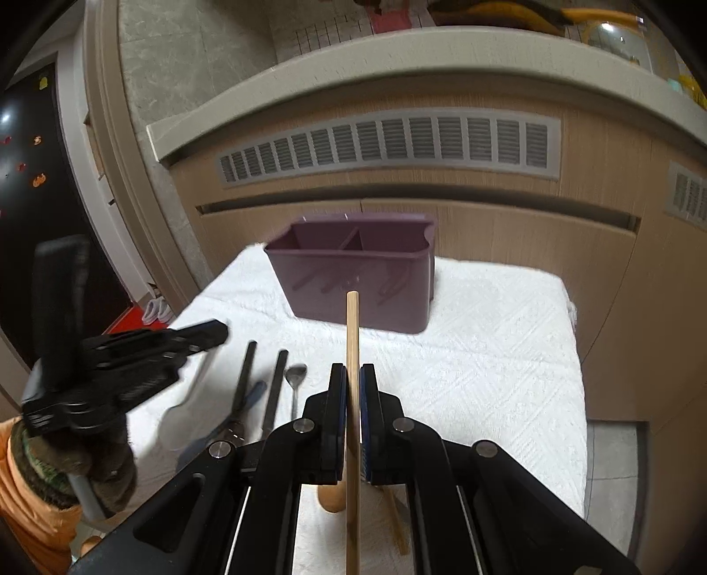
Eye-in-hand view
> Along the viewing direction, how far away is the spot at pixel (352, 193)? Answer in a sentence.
As far as I can tell, the spot at pixel (352, 193) is 40.4 centimetres from the camera.
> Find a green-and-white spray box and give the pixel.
I'd need a view that shows the green-and-white spray box, and this one doesn't.
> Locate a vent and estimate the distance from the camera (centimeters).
(389, 146), 32.5 centimetres
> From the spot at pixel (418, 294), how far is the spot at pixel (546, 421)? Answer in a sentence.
A string stretched from the spot at pixel (418, 294) to the spot at pixel (546, 421) would measure 18.0 centimetres.
